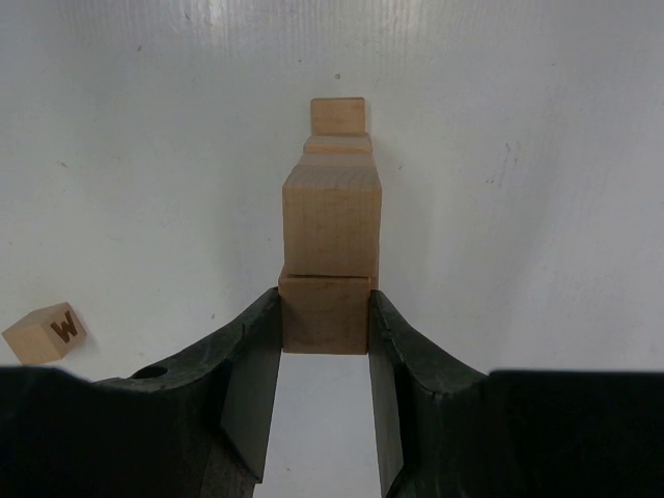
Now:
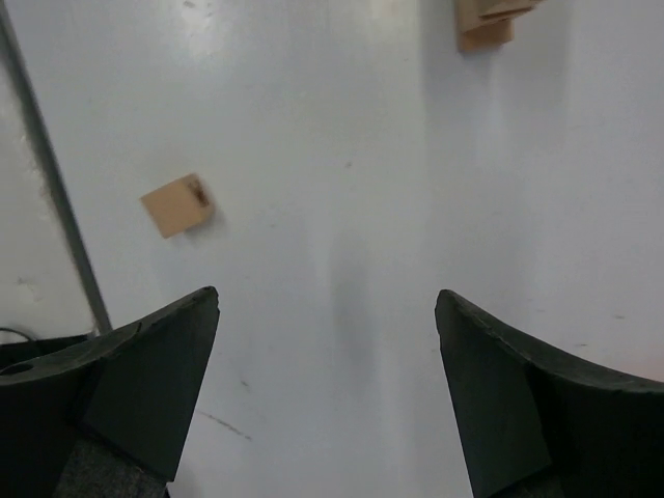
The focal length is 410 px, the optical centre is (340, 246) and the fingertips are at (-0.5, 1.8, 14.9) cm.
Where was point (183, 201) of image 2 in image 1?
[40, 339]
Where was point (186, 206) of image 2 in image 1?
[43, 344]
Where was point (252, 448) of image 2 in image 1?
out of view
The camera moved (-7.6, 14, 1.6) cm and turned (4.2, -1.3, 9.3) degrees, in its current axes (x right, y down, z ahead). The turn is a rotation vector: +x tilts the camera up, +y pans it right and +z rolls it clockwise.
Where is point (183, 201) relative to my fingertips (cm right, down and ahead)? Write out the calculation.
Same point in image 1: (40, 339)
Lens distortion: small
With the camera's turn undone = (40, 339) rotated by (-4.2, 1.3, -9.3) degrees = (69, 417)
Shift in y = 417 - 201 = 216 px
Pixels from centre = 417 - 246 = 171 px
Depth = (focal length * move down - pixels from centre * move ahead) / shift = (410 * 14 - 171 * 1.6) / 216 = (5740 - 273.6) / 216 = 5466.4 / 216 = 25.3 cm
Right of the camera = (x - centre x) * depth / focal length = (183 - 340) * 25.3 / 410 = -9.7 cm
Down from the camera = (y - centre y) * depth / focal length = (201 - 246) * 25.3 / 410 = -2.8 cm
Offset = (right, down, depth) - fingertips = (-9.7, -2.8, 25.3) - (-0.5, 1.8, 14.9) = (-9.2, -4.6, 10.4) cm
Is that point where the fingertips would close? no
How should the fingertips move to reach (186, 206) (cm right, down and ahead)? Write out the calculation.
Same point in image 1: (43, 344)
Lens distortion: small
With the camera's turn undone = (43, 344) rotated by (-4.2, 1.3, -9.3) degrees = (72, 421)
Shift in y = 421 - 206 = 215 px
Pixels from centre = 421 - 246 = 175 px
Depth = (focal length * move down - pixels from centre * move ahead) / shift = (410 * 14 - 175 * 1.6) / 215 = (5740 - 280) / 215 = 5460 / 215 = 25.4 cm
Right of the camera = (x - centre x) * depth / focal length = (186 - 340) * 25.4 / 410 = -9.5 cm
Down from the camera = (y - centre y) * depth / focal length = (206 - 246) * 25.4 / 410 = -2.5 cm
Offset = (right, down, depth) - fingertips = (-9.5, -2.5, 25.4) - (-0.5, 1.8, 14.9) = (-9.0, -4.3, 10.5) cm
Is that point where the fingertips would close? no
